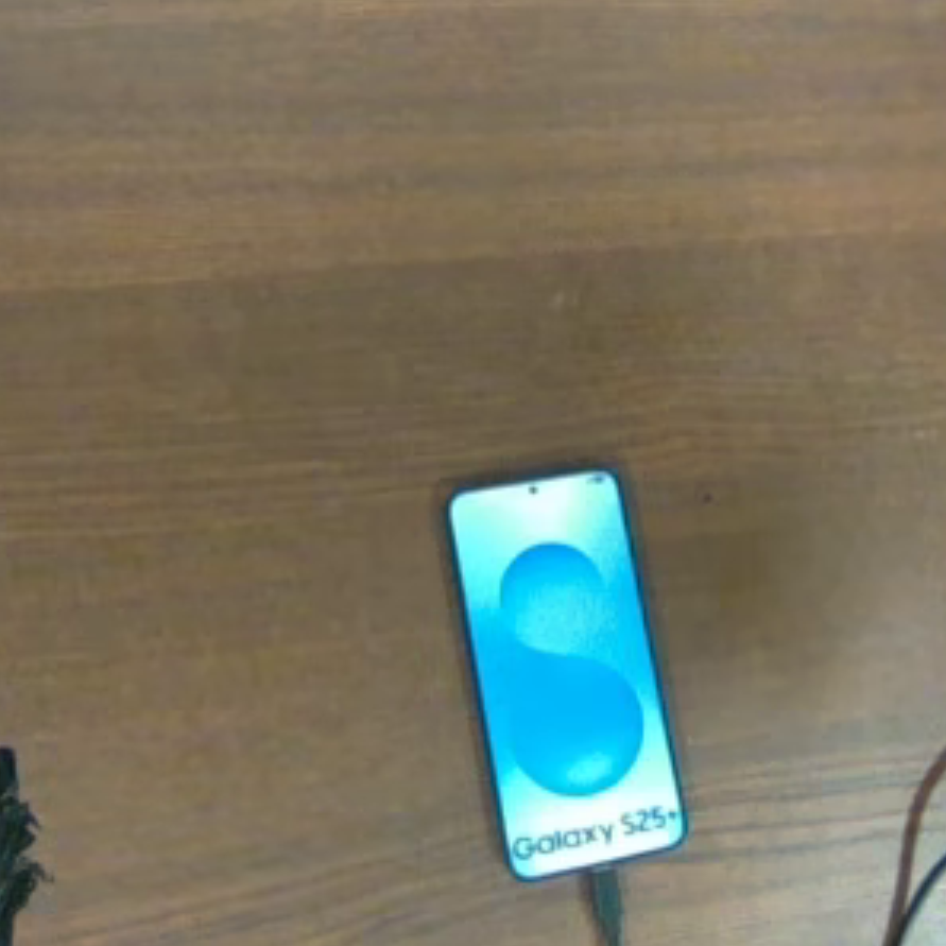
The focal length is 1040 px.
- the phone measured width (millimeters): 74
- est. length of the phone (millimeters): 157
- estimated depth of the phone (millimeters): 419
